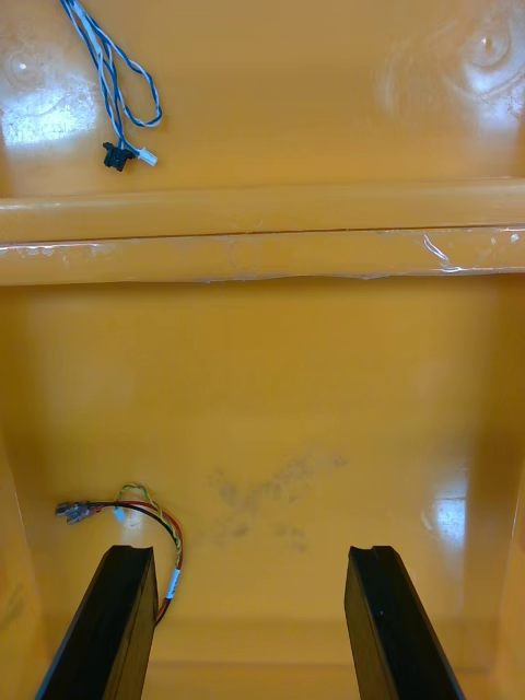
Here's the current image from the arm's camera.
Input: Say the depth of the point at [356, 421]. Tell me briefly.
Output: It's roughly 0.238m from the lens.
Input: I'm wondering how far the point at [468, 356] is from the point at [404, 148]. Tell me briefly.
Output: It comes to 0.109m.
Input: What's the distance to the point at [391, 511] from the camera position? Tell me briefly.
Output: Its depth is about 0.254m.
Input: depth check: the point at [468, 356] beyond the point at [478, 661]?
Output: No.
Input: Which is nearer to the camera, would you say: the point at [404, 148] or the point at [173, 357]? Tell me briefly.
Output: The point at [404, 148], I think.
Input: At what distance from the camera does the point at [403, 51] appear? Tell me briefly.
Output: Approximately 0.187m.
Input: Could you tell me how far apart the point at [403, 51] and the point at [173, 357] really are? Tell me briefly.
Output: Roughly 0.178m in a straight line.
